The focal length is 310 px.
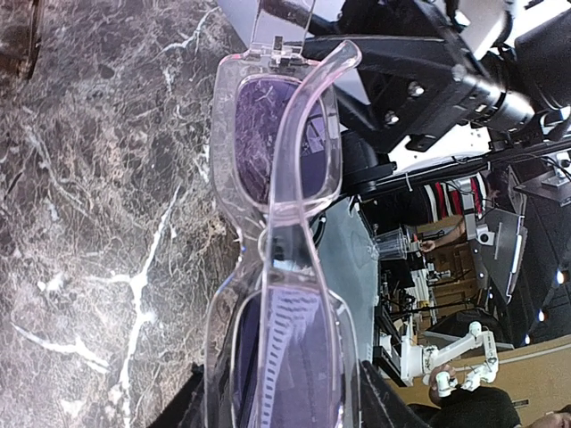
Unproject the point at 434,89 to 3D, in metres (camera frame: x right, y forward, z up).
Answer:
(0.068, 0.114, 0.055)

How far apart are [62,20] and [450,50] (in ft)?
0.91

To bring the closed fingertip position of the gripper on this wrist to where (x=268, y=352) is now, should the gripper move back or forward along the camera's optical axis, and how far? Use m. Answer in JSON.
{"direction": "back", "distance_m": 0.018}

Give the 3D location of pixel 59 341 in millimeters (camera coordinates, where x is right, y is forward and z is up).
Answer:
(-134, 143, -77)

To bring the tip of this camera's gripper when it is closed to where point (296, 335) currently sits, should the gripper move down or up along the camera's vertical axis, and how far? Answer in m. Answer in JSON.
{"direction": "up", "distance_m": 0.022}

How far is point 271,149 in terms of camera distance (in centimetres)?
9.6

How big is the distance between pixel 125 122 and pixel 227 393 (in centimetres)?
22.9

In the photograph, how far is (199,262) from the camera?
0.27 m

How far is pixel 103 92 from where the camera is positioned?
20.8 centimetres

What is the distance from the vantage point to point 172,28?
0.981ft

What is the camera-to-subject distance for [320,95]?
10.0 cm

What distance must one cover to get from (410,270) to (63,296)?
396.1 cm

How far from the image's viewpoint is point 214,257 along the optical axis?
0.29m

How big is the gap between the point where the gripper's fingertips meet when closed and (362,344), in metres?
0.59

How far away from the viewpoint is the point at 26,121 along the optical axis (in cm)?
14.9

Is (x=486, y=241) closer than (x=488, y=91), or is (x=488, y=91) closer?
(x=488, y=91)

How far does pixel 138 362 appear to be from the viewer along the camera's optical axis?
189 millimetres

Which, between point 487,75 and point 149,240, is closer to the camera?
point 487,75

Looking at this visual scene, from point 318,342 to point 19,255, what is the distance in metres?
0.17

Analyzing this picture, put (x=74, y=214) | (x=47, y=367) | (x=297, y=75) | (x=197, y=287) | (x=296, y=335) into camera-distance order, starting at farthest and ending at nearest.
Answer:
(x=197, y=287) → (x=74, y=214) → (x=47, y=367) → (x=297, y=75) → (x=296, y=335)

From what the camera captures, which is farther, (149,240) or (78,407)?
(149,240)

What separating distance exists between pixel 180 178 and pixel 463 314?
2.85m

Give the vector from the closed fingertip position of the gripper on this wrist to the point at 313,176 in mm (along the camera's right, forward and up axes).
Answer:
(9, 5, 66)

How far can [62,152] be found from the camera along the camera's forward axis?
0.563ft

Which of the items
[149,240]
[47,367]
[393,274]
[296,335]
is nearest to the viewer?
[296,335]

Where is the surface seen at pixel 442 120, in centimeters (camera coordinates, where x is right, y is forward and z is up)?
(8.3, 13.4, 4.7)

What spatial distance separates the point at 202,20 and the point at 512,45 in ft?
1.22
